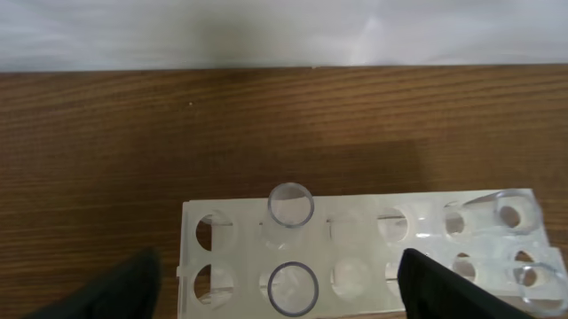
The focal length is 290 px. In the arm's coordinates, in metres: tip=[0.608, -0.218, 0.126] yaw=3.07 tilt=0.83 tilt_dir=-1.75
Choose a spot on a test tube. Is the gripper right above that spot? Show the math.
Test tube: pixel (279, 222)
Going straight down, the gripper lands at: (273, 266)
Offset right in the picture ≈ 0.002 m
Offset up in the picture ≈ 0.019 m
Picture right, in the arm's axes = (cos(yaw), sin(yaw)) = (cos(3.07), sin(3.07)) = (-0.997, 0.072)
Picture up, in the arm's axes = (-sin(yaw), cos(yaw)) = (-0.072, -0.997)
Move = offset right × picture right + offset up × picture up = 0.002 × (-0.997, 0.072) + 0.019 × (-0.072, -0.997) = (-0.003, -0.019) m
Goal = tip + move = (0.608, -0.218) + (-0.003, -0.019) = (0.605, -0.237) m
Distance to move = √((-0.003)² + (-0.019)²) = 0.019 m
Lined up (within 0.02 m)? 0.019 < 0.02, so yes
